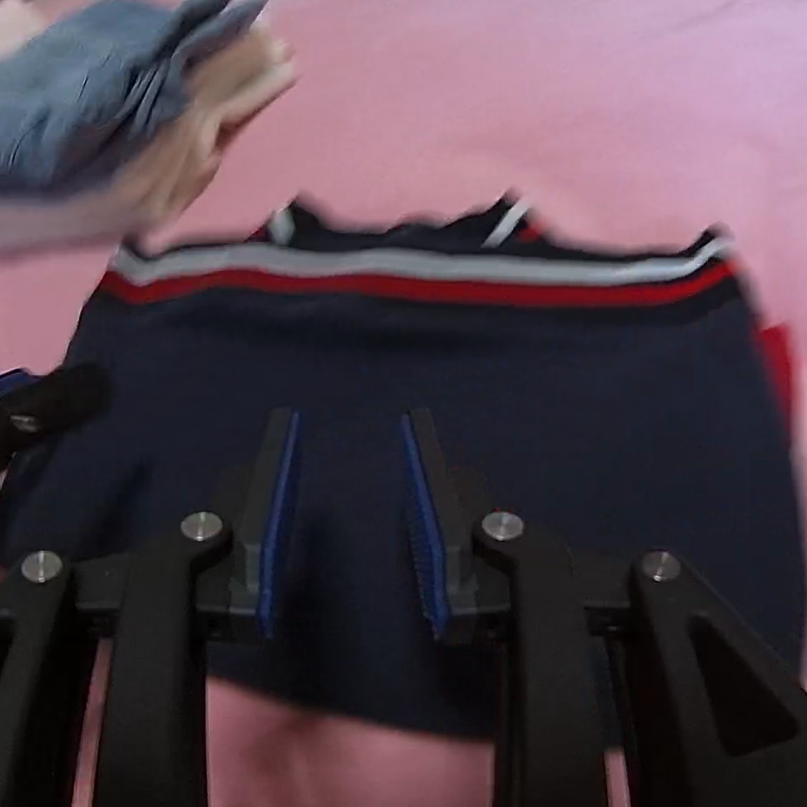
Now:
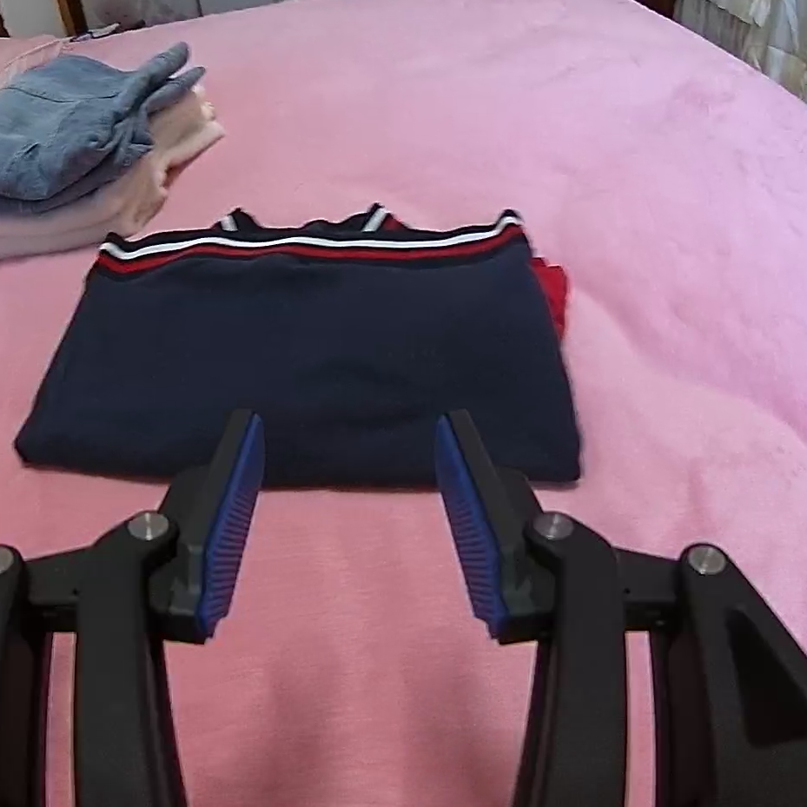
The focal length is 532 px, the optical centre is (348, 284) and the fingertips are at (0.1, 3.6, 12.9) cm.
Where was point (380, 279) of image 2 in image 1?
[512, 330]
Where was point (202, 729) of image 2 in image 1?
out of view
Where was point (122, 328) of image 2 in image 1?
[132, 383]
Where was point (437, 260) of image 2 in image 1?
[600, 310]
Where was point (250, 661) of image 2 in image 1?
out of view
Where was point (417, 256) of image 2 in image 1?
[567, 301]
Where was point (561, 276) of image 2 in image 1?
[786, 343]
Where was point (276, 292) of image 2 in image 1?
[348, 348]
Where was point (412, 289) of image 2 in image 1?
[561, 353]
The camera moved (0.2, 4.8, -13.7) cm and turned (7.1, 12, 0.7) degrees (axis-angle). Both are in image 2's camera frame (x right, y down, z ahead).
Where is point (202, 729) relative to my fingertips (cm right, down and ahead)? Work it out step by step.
In image 1: out of view, so can't triangulate
Depth by eye ≈ 14.5 cm
Right of the camera ≈ -5.6 cm
Down from the camera ≈ 17.1 cm
From the fingertips = (right, down, depth) - fingertips = (-5.6, 17.1, 14.5) - (0.1, 3.6, 12.9) = (-5.7, 13.5, 1.6) cm
Is that point where the fingertips would close? no
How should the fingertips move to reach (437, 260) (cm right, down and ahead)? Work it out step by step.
In image 1: (600, 310)
Lens distortion: large, but it mostly cancels out here
Corrected for the turn = (600, 310) rotated by (-7.1, -12, -0.7) degrees = (477, 370)
Disparity in y = 370 - 260 = 110 px
Pixels from centre = 370 - 284 = 86 px
Depth = (focal length * move down - pixels from centre * move ahead) / disparity = (532 * 4.8 - 86 * (-13.7)) / 110 = (2553.6 - (-1178.2)) / 110 = 3731.8 / 110 = 33.9 cm
Right of the camera = (x - centre x) * depth / focal length = (437 - 348) * 33.9 / 532 = 5.7 cm
Down from the camera = (y - centre y) * depth / focal length = (260 - 284) * 33.9 / 532 = -1.5 cm
From the fingertips = (right, down, depth) - fingertips = (5.7, -1.5, 33.9) - (0.1, 3.6, 12.9) = (5.6, -5.1, 21.0) cm
Is that point where the fingertips would close? no
